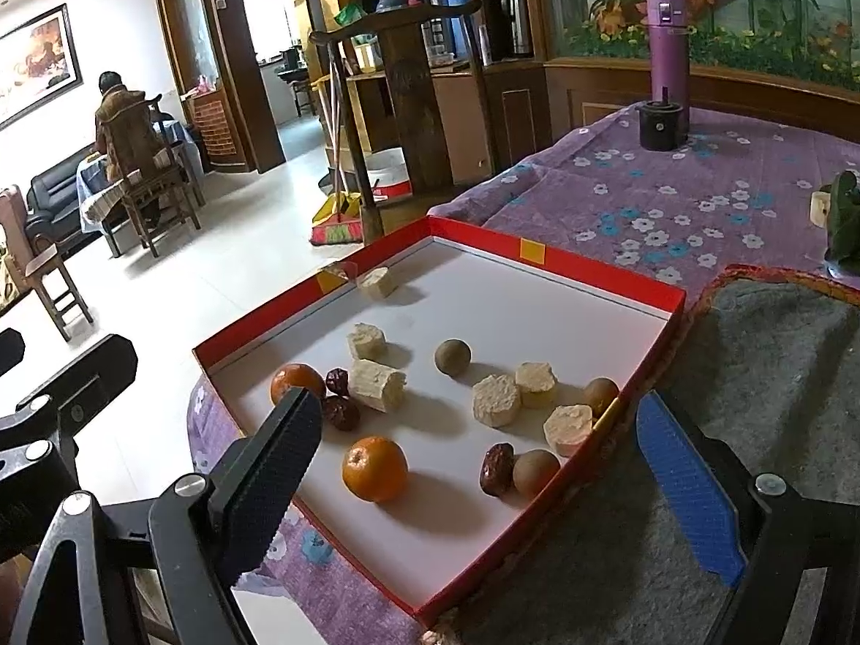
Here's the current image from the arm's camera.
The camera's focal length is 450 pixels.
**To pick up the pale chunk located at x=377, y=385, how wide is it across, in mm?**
35

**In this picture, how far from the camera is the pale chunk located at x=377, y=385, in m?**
0.245

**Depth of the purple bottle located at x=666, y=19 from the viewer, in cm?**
54.2

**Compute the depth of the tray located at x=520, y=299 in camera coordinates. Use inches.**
13.6

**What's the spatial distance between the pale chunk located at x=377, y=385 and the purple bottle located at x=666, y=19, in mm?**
620

